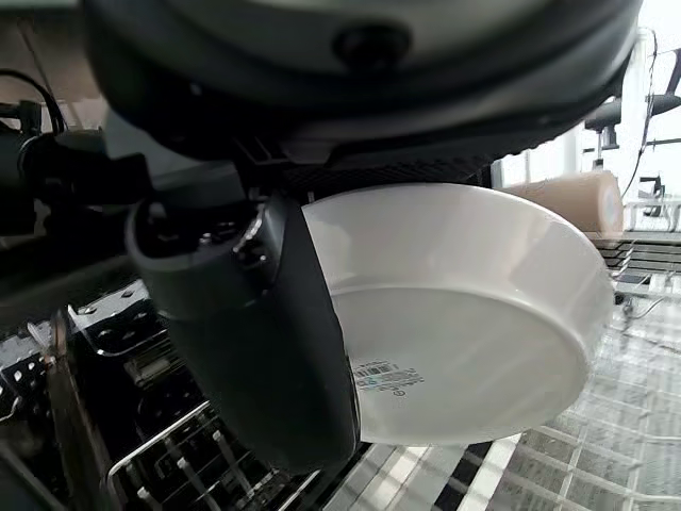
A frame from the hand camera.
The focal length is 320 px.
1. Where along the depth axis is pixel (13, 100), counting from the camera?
approximately 163 mm
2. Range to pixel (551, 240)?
approximately 101 mm
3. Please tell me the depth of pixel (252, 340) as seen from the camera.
approximately 63 mm
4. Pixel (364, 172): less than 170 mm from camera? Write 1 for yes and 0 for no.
1
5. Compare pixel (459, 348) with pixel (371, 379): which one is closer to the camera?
pixel (459, 348)
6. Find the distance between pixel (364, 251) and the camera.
approximately 98 mm
